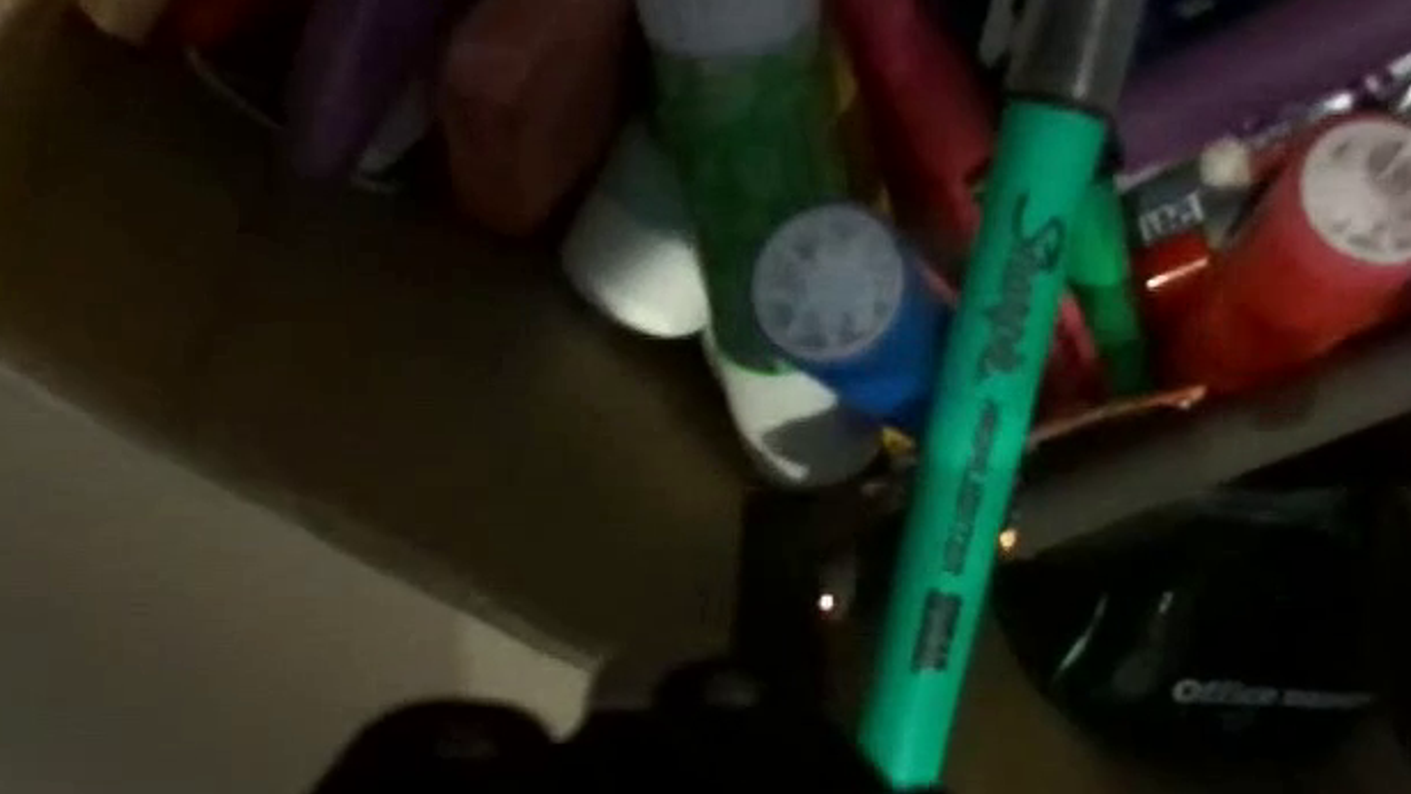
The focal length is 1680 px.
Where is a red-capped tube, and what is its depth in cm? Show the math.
Location: (1308, 255)
Edge pixels: (1245, 216), (1385, 320)
Size in the image = √((1385 − 1245)² + (320 − 216)²) = 174 px
True size ≈ 2.0 cm
Distance from the camera = focal length × true size / size in the image = 1680 × 2.0 / 174 = 19.3 cm
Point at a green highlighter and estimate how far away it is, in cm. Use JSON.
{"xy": [987, 370], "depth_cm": 17.3}
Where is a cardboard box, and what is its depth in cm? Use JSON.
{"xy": [301, 450], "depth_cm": 15.6}
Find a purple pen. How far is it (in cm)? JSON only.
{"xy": [1308, 60], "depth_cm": 18.0}
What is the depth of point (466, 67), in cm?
16.9
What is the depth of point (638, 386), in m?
0.21
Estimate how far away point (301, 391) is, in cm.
16.1
